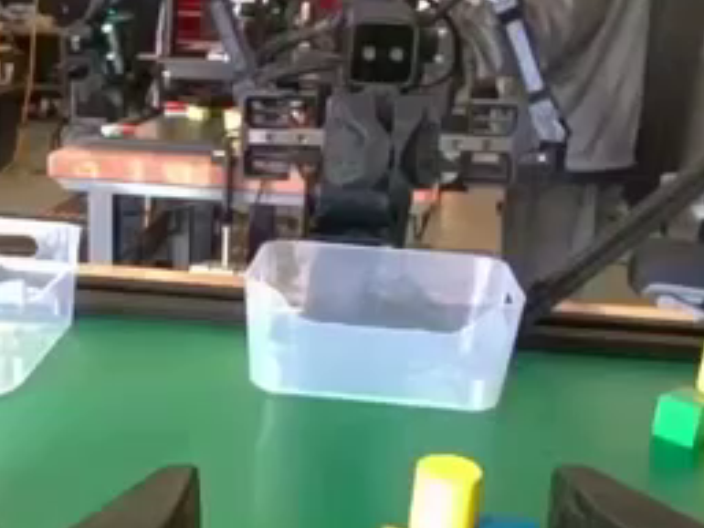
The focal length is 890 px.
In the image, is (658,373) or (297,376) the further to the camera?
(658,373)

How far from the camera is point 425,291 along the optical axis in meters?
0.73

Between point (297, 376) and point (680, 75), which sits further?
point (680, 75)

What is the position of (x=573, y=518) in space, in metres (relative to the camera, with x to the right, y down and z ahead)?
(0.025, 0.028, 0.098)

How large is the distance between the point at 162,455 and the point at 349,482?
0.11 m

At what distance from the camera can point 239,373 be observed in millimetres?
656

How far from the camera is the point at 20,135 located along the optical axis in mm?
4709

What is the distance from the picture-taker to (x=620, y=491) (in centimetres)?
9.6

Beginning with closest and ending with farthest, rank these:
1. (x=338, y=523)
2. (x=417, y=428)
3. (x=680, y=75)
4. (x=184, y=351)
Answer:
(x=338, y=523) → (x=417, y=428) → (x=184, y=351) → (x=680, y=75)

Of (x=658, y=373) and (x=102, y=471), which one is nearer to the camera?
(x=102, y=471)

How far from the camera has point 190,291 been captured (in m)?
0.81

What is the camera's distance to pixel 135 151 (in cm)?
175.2

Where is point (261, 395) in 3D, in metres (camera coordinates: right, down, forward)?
(-0.064, 0.093, 0.617)

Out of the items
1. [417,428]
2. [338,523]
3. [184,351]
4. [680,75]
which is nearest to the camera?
[338,523]

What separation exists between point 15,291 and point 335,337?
216mm

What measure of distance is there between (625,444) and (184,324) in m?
0.37

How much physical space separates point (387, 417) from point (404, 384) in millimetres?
28

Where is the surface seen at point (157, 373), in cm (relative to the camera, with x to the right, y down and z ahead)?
(-14.4, 8.1, 64.4)

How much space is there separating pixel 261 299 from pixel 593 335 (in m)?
0.32

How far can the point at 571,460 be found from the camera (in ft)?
1.84

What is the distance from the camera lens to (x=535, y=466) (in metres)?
0.55

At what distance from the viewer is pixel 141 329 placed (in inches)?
28.91

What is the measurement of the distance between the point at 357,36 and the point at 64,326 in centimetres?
32.0
